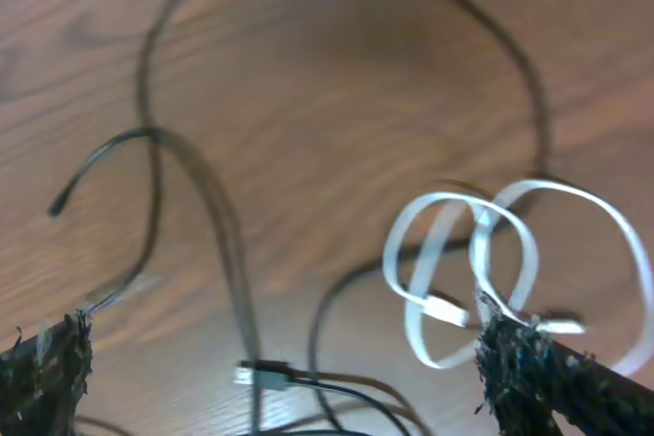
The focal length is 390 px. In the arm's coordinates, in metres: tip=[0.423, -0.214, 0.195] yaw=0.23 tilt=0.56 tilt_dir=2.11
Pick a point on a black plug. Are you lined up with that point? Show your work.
Black plug: at (270, 376)
Going straight down, the gripper lands at: (327, 291)
Gap right in the picture ≈ -0.043 m
Gap up in the picture ≈ -0.065 m
Picture right, in the arm's axes = (cos(yaw), sin(yaw)) = (cos(0.23), sin(0.23)) = (0.974, 0.228)
Picture up, in the arm's axes = (-sin(yaw), cos(yaw)) = (-0.228, 0.974)
Move = gap right · picture right + gap up · picture up = -0.043 · (0.974, 0.228) + (-0.065) · (-0.228, 0.974) = (-0.027, -0.073) m
Target = tip + move = (0.423, -0.214) + (-0.027, -0.073) = (0.396, -0.287) m
Length of the move = √((-0.027)² + (-0.073)²) = 0.078 m
Lined up (within 0.02 m)? 0.078 ≥ 0.02, so no
